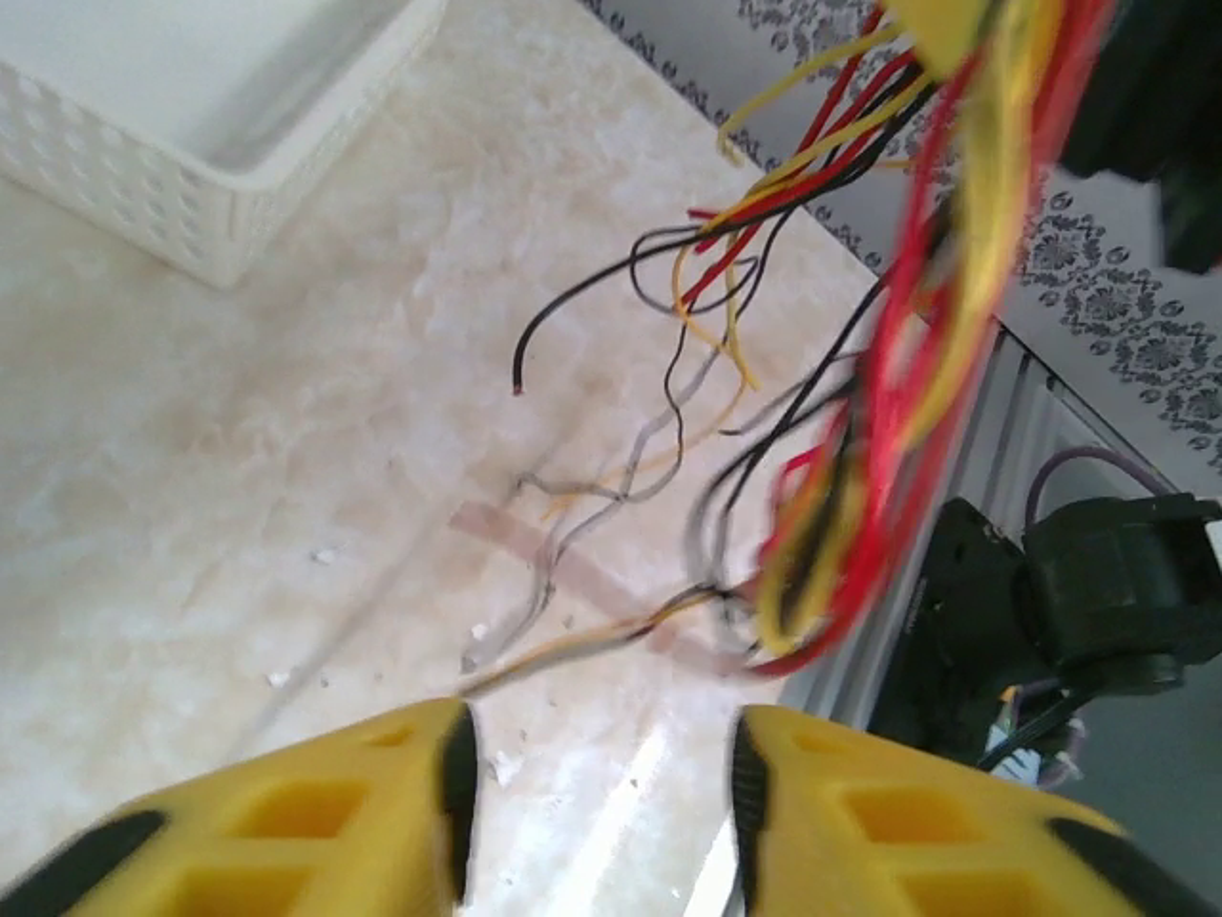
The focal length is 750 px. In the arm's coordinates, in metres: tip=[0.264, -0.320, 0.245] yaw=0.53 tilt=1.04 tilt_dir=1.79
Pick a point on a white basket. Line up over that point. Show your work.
White basket: pixel (176, 123)
Where the gripper would land: (318, 832)
Error right in the picture ≈ -0.123 m
Error up in the picture ≈ 0.303 m
Picture right, in the arm's axes = (cos(yaw), sin(yaw)) = (cos(0.53), sin(0.53)) = (0.863, 0.506)
Picture up, in the arm's axes = (-sin(yaw), cos(yaw)) = (-0.506, 0.863)
Move = error right × picture right + error up × picture up = -0.123 × (0.863, 0.506) + 0.303 × (-0.506, 0.863) = (-0.259, 0.199) m
Target = tip + move = (0.264, -0.320) + (-0.259, 0.199) = (0.005, -0.121) m
Length of the move = √((-0.259)² + 0.199²) = 0.327 m
Lined up to begin with (within 0.02 m)? 0.327 ≥ 0.02, so no
